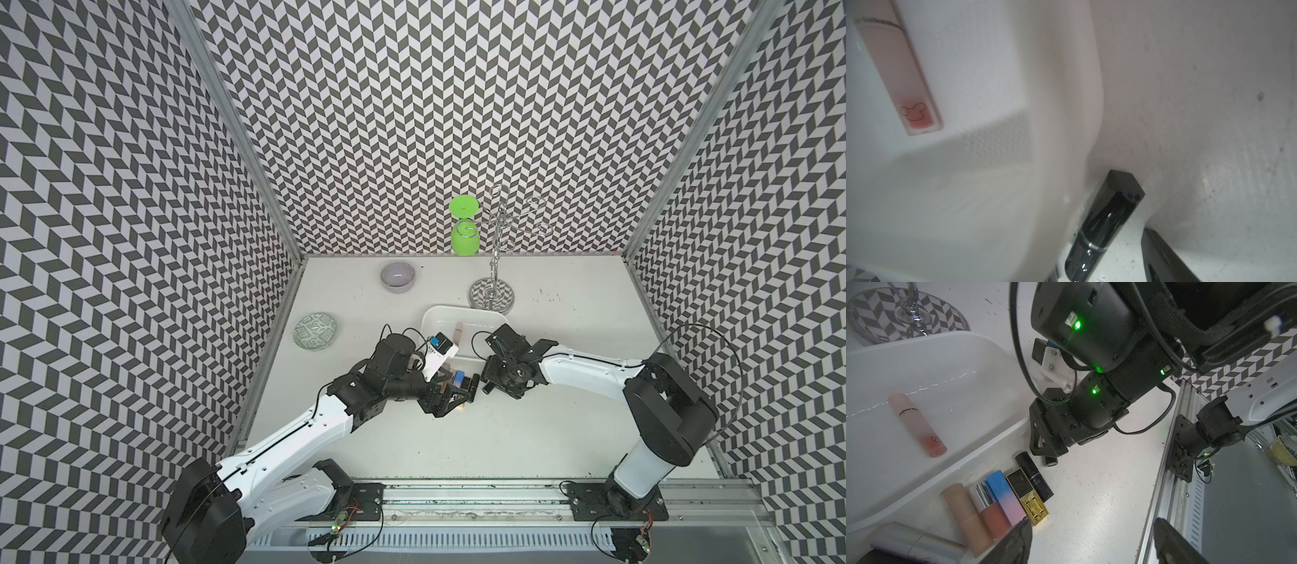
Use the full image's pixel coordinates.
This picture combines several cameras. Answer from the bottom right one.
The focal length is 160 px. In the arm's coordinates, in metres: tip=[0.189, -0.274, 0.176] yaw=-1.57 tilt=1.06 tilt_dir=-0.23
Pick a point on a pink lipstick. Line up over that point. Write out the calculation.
Pink lipstick: pixel (917, 424)
Spot straight below the gripper: (1043, 530)
Error right in the image ≈ -0.185 m
Error up in the image ≈ 0.115 m
Image right, in the arm's axes = (cos(yaw), sin(yaw)) = (cos(-1.57), sin(-1.57)) = (0.001, -1.000)
Image up, in the arm's axes = (-sin(yaw), cos(yaw)) = (1.000, 0.001)
Move = error right × image right + error up × image up = -0.185 × (0.001, -1.000) + 0.115 × (1.000, 0.001) = (0.115, 0.185) m
New position = tip + move = (0.189, -0.274) + (0.115, 0.185) = (0.304, -0.089) m
Distance to move = √(0.115² + 0.185²) = 0.218 m
Lined up before the move (within 0.02 m)? 0.218 ≥ 0.02, so no
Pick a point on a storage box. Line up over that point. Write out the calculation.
Storage box: pixel (955, 355)
Spot straight below the gripper: (1043, 530)
Error right in the image ≈ -0.175 m
Error up in the image ≈ 0.225 m
Image right, in the arm's axes = (cos(yaw), sin(yaw)) = (cos(-1.57), sin(-1.57)) = (0.001, -1.000)
Image up, in the arm's axes = (-sin(yaw), cos(yaw)) = (1.000, 0.001)
Move = error right × image right + error up × image up = -0.175 × (0.001, -1.000) + 0.225 × (1.000, 0.001) = (0.225, 0.175) m
New position = tip + move = (0.189, -0.274) + (0.225, 0.175) = (0.414, -0.099) m
Distance to move = √(0.225² + 0.175²) = 0.285 m
Lined up before the move (within 0.02 m)? 0.285 ≥ 0.02, so no
